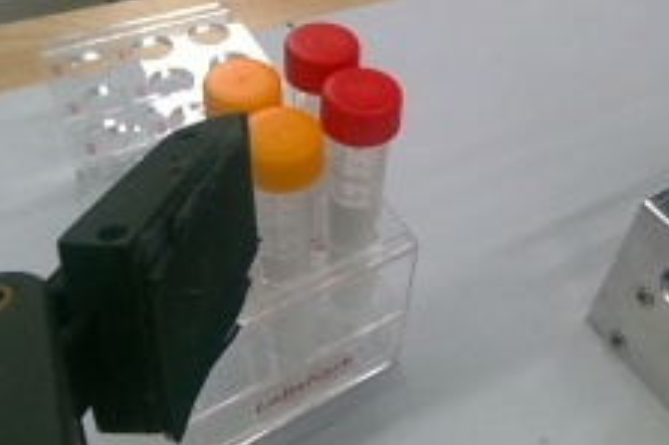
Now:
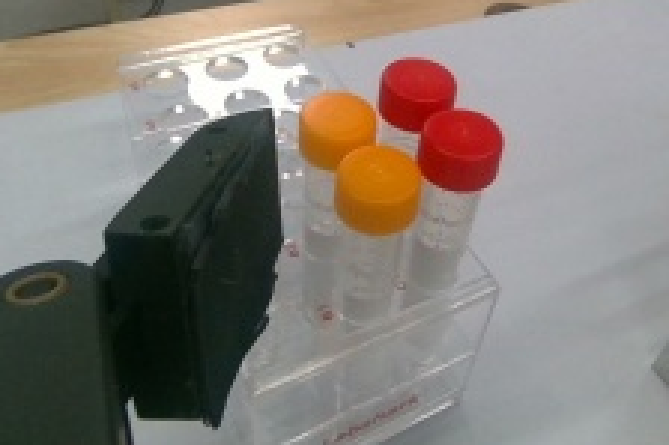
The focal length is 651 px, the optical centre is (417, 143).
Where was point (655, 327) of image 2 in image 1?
[589, 280]
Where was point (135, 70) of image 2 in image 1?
[56, 54]
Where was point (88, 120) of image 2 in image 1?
[22, 111]
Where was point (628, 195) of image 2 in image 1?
[565, 157]
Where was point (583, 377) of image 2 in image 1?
[519, 332]
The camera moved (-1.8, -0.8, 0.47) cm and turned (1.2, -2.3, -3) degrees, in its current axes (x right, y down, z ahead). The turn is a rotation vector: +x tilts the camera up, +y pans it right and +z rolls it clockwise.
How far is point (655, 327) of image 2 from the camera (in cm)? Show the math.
In image 1: (589, 280)
Lens distortion: small
Corrected for the turn = (589, 280) rotated by (-1.2, 2.3, 3) degrees = (610, 306)
Parallax in x = 610 - 655 = -45 px
Pixels from centre = 610 - 417 = 193 px
Depth = (focal length × move right - pixels from centre × move ahead) / parallax = (651 × (-1.8) - 193 × 0.47) / (-45) = (-1171.8 - 90.71) / (-45) = -1262.51 / (-45) = 28.1 cm
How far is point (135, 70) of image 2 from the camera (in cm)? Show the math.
In image 1: (56, 54)
Lens distortion: small
Corrected for the turn = (56, 54) rotated by (-1.2, 2.3, 3) degrees = (95, 52)
Parallax in x = 95 - 135 = -40 px
Pixels from centre = 95 - 417 = -322 px
Depth = (focal length × move right - pixels from centre × move ahead) / parallax = (651 × (-1.8) - (-322) × 0.47) / (-40) = (-1171.8 - (-151.34)) / (-40) = -1020.46 / (-40) = 25.5 cm
